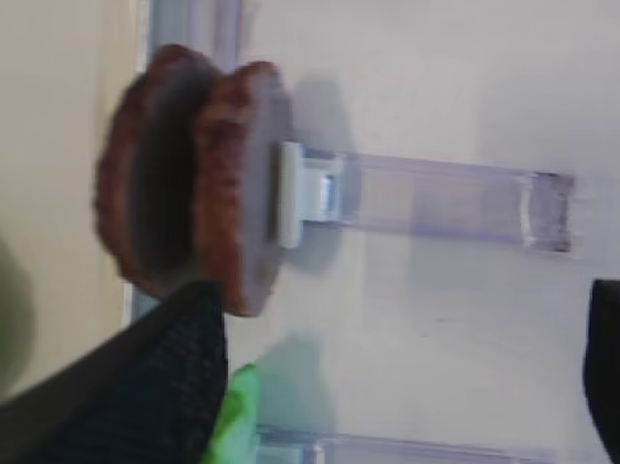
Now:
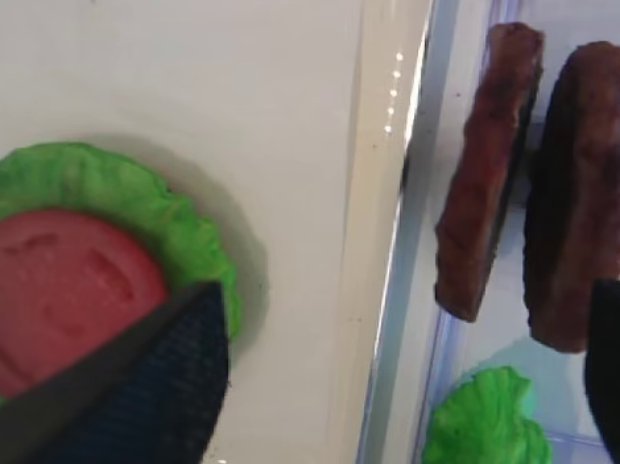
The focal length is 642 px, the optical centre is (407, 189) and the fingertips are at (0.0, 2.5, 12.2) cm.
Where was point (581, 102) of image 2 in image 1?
[211, 97]
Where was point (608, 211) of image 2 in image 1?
[215, 172]
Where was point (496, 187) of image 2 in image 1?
[127, 161]
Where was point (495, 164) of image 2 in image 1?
[126, 143]
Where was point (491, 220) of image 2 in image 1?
[125, 187]
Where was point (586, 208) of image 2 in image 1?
[204, 174]
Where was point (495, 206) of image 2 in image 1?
[127, 176]
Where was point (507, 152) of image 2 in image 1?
[138, 134]
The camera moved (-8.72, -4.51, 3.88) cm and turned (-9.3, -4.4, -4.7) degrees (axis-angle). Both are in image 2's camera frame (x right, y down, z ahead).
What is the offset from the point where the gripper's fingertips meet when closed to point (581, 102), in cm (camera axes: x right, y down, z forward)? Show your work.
In image 1: (211, 97)
Lens distortion: small
Corrected for the turn = (211, 97) rotated by (9.3, 4.4, 4.7) degrees = (270, -24)
Disparity in x = 270 - 581 = -311 px
Pixels from centre = 270 - 407 = -137 px
Depth = (focal length × move right - pixels from centre × move ahead) / disparity = (642 × (-8.72) - (-137) × 3.88) / (-311) = (-5598.24 - (-531.56)) / (-311) = -5066.68 / (-311) = 16.3 cm
Right of the camera = (x - centre x) × depth / focal length = (581 - 407) × 16.3 / 642 = 4.4 cm
Down from the camera = (y - centre y) × depth / focal length = (102 - 189) × 16.3 / 642 = -2.2 cm
From the fingertips = (right, down, depth) - fingertips = (4.4, -2.2, 16.3) - (0.0, 2.5, 12.2) = (4.4, -4.7, 4.1) cm
Between the fingers? no
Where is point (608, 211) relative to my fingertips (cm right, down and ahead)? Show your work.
In image 1: (215, 172)
Lens distortion: small
Corrected for the turn = (215, 172) rotated by (9.3, 4.4, 4.7) degrees = (271, 54)
Disparity in x = 271 - 608 = -337 px
Pixels from centre = 271 - 407 = -136 px
Depth = (focal length × move right - pixels from centre × move ahead) / disparity = (642 × (-8.72) - (-136) × 3.88) / (-337) = (-5598.24 - (-527.68)) / (-337) = -5070.56 / (-337) = 15.0 cm
Right of the camera = (x - centre x) × depth / focal length = (608 - 407) × 15.0 / 642 = 4.7 cm
Down from the camera = (y - centre y) × depth / focal length = (211 - 189) × 15.0 / 642 = 0.5 cm
From the fingertips = (right, down, depth) - fingertips = (4.7, 0.5, 15.0) - (0.0, 2.5, 12.2) = (4.7, -2.0, 2.8) cm
Between the fingers? no
